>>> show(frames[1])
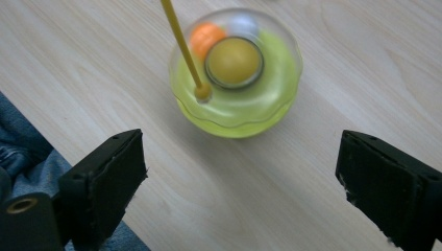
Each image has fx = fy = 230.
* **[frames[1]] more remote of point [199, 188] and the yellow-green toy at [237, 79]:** point [199, 188]
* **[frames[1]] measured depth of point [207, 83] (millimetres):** 137
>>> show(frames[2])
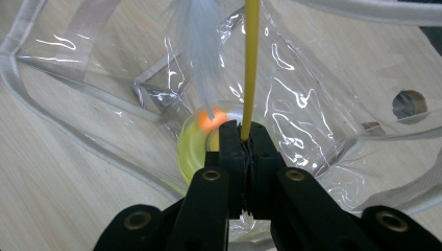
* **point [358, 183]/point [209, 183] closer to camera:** point [209, 183]
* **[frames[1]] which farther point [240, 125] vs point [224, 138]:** point [224, 138]
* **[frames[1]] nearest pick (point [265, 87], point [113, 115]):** point [265, 87]
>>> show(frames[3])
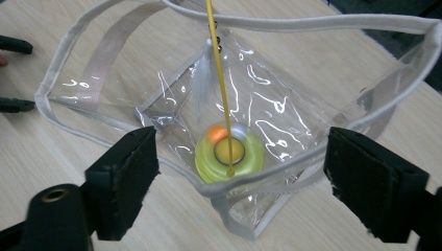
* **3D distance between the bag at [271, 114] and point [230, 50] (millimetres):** 123
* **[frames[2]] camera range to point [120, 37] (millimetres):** 288
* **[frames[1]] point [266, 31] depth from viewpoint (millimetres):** 145
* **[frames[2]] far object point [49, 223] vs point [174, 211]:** point [49, 223]
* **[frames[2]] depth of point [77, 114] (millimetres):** 278
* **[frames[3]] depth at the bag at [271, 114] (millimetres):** 344
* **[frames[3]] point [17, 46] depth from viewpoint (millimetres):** 345
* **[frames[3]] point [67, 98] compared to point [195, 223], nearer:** point [67, 98]
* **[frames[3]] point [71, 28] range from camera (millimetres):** 226
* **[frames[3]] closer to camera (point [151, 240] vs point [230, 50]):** point [151, 240]
